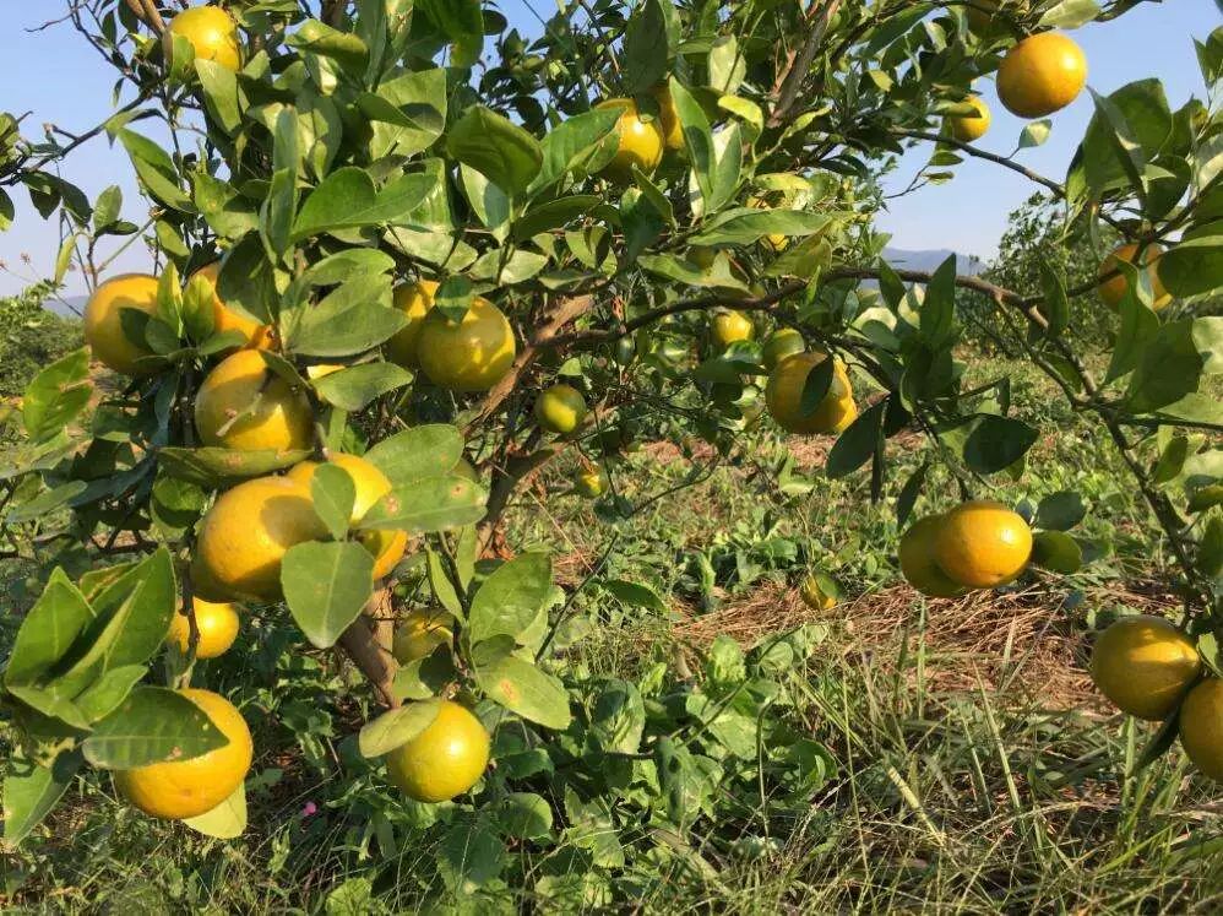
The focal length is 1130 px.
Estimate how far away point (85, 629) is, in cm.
51.9
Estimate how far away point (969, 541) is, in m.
0.698
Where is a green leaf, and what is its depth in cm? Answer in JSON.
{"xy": [223, 464], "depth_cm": 55.1}
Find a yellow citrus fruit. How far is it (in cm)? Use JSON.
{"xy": [194, 771], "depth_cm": 56.3}
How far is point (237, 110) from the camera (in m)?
0.691
